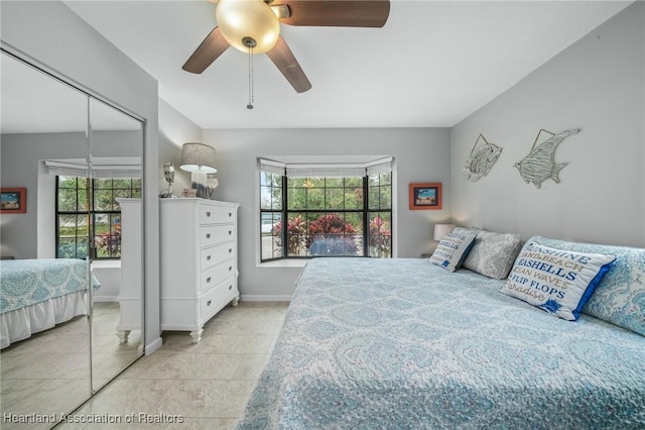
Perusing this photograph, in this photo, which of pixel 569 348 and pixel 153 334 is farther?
pixel 153 334

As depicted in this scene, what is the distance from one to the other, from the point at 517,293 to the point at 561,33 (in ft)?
5.68

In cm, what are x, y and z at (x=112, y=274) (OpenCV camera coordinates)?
(-153, 43, 175)

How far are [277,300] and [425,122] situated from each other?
3.06 metres

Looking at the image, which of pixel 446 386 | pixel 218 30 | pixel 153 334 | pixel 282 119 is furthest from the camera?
pixel 282 119

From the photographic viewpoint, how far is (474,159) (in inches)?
109

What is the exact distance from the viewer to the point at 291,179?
3746mm

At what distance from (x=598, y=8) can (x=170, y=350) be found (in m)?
3.86

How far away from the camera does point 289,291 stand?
3285 mm

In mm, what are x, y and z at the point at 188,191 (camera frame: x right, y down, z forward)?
(-1382, -245, 2480)

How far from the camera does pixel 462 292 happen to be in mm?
1524

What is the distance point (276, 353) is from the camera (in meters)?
0.90

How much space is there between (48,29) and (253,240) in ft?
8.07

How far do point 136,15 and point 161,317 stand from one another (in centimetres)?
234

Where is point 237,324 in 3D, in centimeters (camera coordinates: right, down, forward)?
(-92, 118, 258)

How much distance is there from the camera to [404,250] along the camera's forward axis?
3.29 m

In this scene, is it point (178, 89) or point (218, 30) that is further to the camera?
point (178, 89)

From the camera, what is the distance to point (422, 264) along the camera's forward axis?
2.31 m

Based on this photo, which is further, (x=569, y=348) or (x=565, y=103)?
(x=565, y=103)

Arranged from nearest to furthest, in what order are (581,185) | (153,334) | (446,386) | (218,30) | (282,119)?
(446,386) < (218,30) < (581,185) < (153,334) < (282,119)

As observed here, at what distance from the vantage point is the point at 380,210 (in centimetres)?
363

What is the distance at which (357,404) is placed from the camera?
72 centimetres

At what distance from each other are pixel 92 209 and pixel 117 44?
1175 mm
